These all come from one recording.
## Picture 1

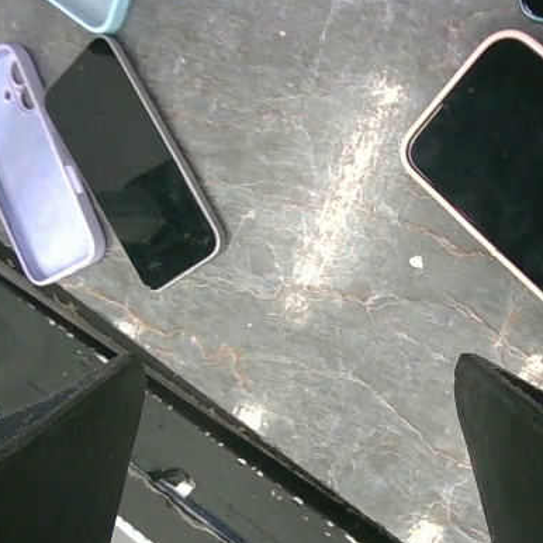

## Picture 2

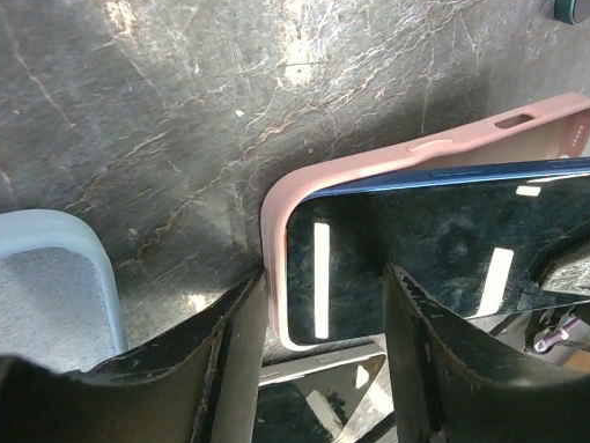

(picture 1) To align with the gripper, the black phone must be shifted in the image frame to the right.
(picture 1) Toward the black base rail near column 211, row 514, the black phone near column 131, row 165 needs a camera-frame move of 4.0 centimeters to the right, 23.1 centimeters down and 4.8 centimeters forward.
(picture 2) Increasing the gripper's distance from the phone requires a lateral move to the left.
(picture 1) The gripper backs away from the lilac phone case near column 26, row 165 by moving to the right.
